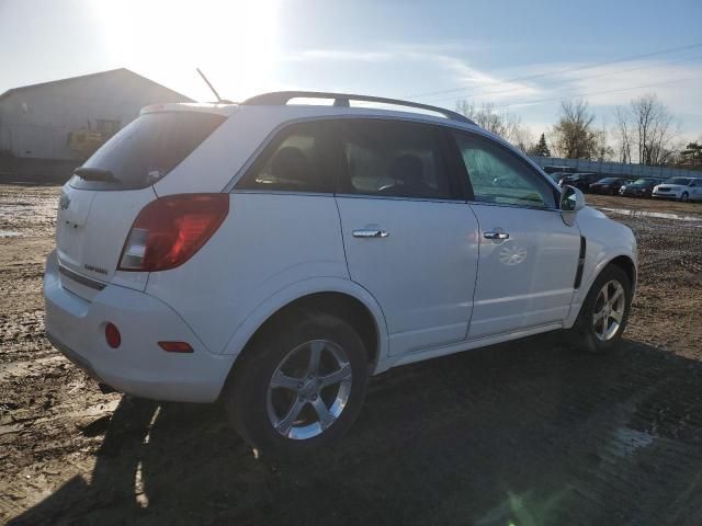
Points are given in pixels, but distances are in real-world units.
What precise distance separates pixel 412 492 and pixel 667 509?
1.22 meters

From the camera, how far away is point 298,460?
10.2ft

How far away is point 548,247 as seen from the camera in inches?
168

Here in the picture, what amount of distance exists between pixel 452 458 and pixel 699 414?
1.91 meters

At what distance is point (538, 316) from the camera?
4367 millimetres

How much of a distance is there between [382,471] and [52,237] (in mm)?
8628

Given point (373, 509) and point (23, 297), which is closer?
point (373, 509)

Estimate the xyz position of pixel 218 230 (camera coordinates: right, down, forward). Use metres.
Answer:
(-0.61, -0.15, 2.72)

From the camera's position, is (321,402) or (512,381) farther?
(512,381)

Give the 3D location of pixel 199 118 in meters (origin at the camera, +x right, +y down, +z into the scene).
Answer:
(-0.79, -0.75, 3.06)

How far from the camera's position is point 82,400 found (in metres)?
3.66

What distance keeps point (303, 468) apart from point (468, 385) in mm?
1633

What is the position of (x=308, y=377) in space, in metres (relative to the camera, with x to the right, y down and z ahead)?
(-0.22, 0.60, 3.12)

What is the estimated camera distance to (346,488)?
2.89 meters

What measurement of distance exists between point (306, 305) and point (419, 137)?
1382mm

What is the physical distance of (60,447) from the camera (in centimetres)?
309

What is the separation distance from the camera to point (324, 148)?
10.6 ft

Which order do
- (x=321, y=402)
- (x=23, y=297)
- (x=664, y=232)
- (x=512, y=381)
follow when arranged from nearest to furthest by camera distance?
1. (x=321, y=402)
2. (x=512, y=381)
3. (x=23, y=297)
4. (x=664, y=232)

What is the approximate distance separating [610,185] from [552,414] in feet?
140

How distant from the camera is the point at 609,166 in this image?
7288 cm

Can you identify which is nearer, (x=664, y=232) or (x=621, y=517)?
(x=621, y=517)

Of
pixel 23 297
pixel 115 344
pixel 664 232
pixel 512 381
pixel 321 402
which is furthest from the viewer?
pixel 664 232

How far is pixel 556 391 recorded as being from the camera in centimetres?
421
